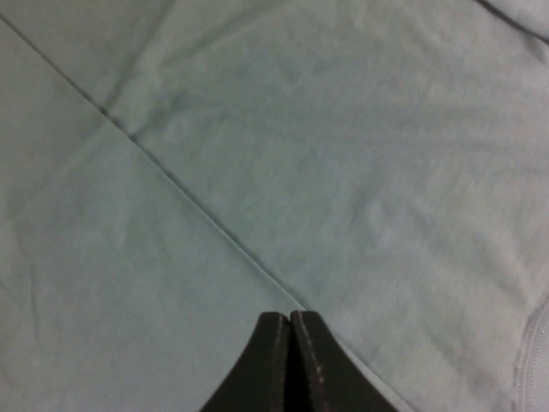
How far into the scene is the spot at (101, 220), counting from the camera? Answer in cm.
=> It's roughly 28 centimetres from the lens.
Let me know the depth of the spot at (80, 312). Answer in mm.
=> It's roughly 272 millimetres from the lens.
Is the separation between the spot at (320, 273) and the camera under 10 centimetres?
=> no
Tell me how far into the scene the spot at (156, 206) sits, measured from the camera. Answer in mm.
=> The depth is 280 millimetres.
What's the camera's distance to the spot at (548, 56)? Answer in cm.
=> Roughly 30 centimetres.
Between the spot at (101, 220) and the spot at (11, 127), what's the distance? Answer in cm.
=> They're about 7 centimetres apart.
